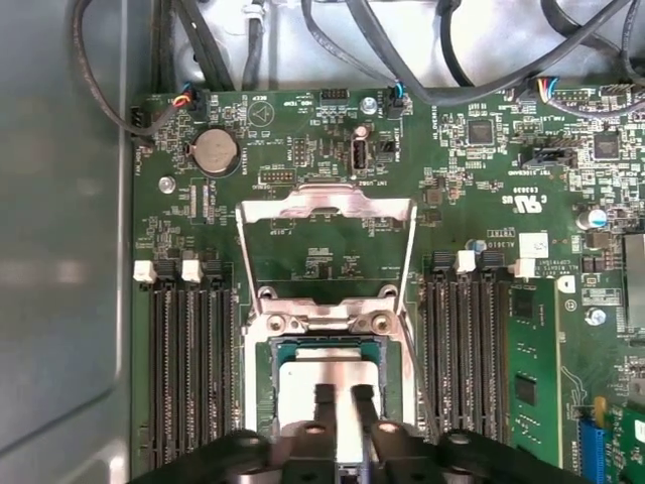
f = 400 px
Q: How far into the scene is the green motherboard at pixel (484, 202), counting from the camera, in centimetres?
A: Looks like 18 cm.
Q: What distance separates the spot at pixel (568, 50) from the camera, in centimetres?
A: 17 cm, roughly.
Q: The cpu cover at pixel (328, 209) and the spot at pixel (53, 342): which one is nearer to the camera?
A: The spot at pixel (53, 342) is nearer the lens.
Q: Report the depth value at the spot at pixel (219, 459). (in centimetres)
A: It's about 9 cm away.
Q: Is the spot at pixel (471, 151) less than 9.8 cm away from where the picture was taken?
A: nope
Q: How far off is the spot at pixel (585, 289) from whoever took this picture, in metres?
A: It's about 0.18 m away.
